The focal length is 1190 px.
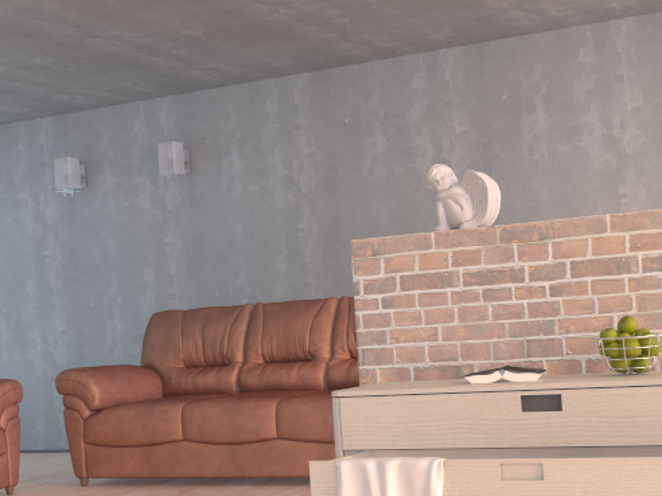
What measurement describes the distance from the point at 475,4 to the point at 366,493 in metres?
4.12

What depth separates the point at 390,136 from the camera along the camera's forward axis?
7.65 m

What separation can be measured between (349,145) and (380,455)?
4.62 m

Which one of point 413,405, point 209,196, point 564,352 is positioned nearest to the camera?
point 413,405

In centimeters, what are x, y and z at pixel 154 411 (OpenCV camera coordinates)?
(-94, 87, 628)

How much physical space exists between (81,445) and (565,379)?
3.98 meters

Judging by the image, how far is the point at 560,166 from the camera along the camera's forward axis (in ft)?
23.6

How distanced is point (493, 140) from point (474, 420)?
448 cm

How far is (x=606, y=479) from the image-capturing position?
2710 mm

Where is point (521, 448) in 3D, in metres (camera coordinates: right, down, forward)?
(0.49, 0.51, 3.02)

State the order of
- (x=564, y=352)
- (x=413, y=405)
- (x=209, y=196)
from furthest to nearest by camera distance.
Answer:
(x=209, y=196), (x=564, y=352), (x=413, y=405)

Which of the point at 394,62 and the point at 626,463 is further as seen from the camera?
the point at 394,62

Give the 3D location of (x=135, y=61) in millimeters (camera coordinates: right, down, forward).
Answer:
(-1181, -1123, 7265)

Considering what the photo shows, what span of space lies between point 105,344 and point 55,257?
2.53 feet

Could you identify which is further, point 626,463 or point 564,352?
point 564,352

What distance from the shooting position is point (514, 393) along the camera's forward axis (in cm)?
302

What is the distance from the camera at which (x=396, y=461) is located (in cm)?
292

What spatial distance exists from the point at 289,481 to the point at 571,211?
2.39m

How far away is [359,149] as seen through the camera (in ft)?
25.4

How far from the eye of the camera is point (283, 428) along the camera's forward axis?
5943mm

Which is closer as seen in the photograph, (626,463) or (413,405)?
(626,463)

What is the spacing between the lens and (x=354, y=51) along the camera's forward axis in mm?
7422

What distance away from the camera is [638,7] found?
683 centimetres
